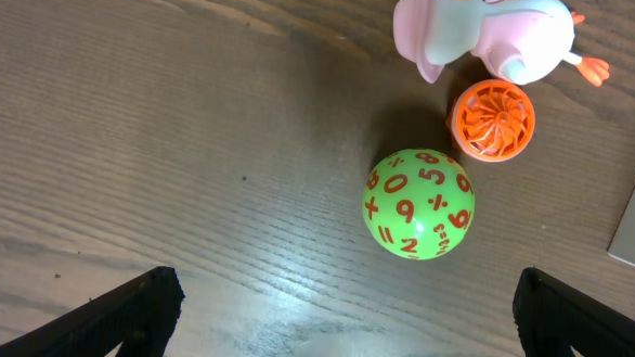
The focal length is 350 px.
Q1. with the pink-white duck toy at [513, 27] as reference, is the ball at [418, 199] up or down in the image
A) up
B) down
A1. B

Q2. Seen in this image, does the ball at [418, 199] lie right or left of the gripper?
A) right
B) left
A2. A

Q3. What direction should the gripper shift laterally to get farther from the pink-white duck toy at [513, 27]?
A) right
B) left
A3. B

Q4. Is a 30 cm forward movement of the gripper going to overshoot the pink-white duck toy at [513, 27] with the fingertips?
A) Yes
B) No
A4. A

